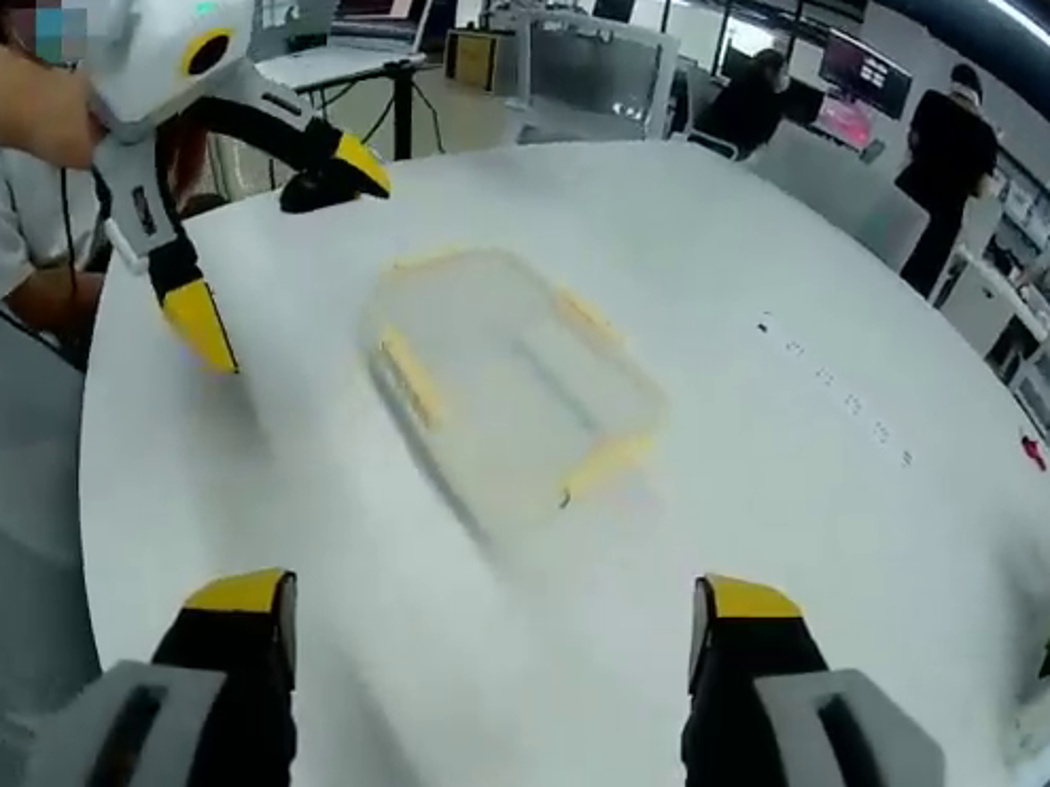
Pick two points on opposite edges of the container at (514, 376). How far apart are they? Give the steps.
Physical span: about 13.9 cm
Opposite edges: (410, 447), (593, 310)
Apparent span = sqrt((593 - 410)^2 + (447 - 310)^2) = 229 px
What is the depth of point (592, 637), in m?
0.191
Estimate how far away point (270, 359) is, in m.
0.306
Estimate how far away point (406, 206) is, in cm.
48.8
